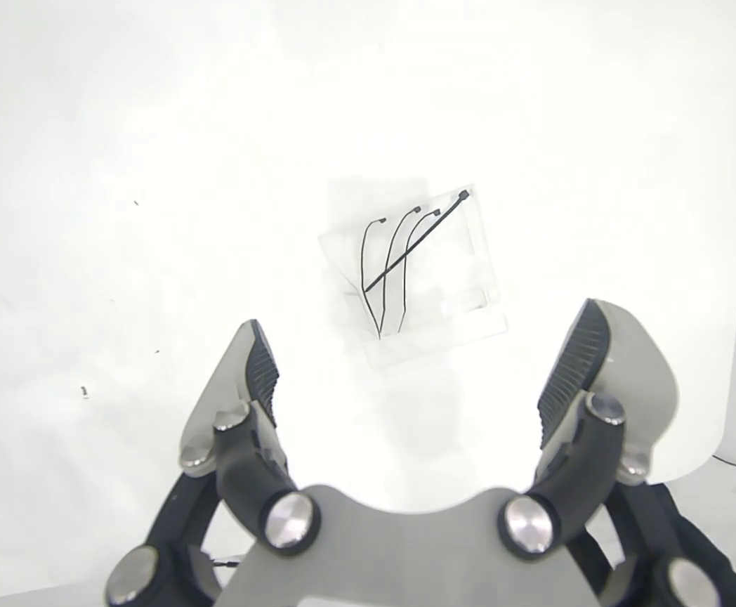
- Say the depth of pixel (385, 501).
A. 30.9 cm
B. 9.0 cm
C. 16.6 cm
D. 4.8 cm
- A. 30.9 cm
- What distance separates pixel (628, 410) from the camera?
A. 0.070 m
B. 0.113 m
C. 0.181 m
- A. 0.070 m
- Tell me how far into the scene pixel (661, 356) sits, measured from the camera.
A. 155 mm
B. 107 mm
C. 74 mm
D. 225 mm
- C. 74 mm
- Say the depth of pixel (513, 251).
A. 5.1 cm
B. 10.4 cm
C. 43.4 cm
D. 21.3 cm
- D. 21.3 cm
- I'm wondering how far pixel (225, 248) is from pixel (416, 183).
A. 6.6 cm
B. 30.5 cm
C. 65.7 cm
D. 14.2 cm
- D. 14.2 cm
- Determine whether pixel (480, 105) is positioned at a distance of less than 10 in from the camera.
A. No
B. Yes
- B. Yes
